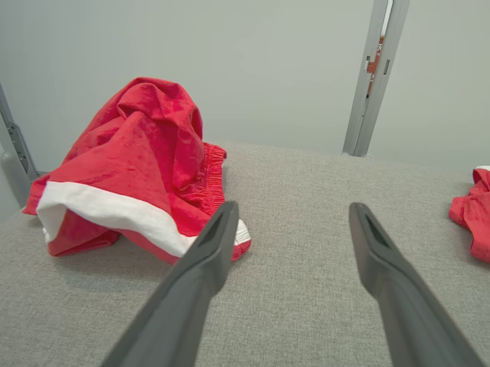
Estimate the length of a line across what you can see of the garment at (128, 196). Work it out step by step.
True size ≈ 16.3 cm
Endpoints: (77, 252), (201, 117)
Size in pixels = sqrt((201 - 77)^2 + (252 - 117)^2) = 183 px
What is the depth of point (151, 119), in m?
0.247
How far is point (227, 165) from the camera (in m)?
0.400
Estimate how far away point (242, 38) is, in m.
0.675
